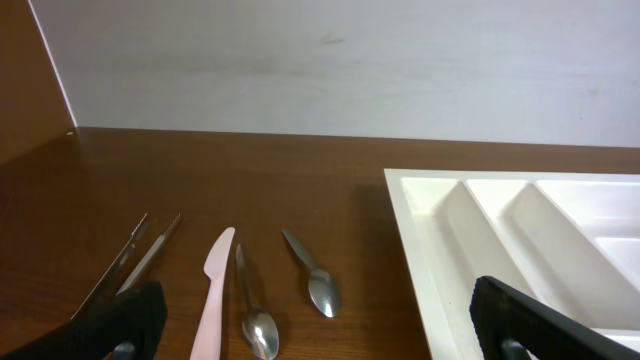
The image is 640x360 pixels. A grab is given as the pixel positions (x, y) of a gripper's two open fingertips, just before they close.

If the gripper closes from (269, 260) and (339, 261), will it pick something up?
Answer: No

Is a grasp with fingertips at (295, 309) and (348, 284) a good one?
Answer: Yes

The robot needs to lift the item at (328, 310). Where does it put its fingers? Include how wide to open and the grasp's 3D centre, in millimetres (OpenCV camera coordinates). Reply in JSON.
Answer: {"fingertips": [[300, 306], [344, 285]], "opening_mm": 47, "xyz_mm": [2, 105, 294]}

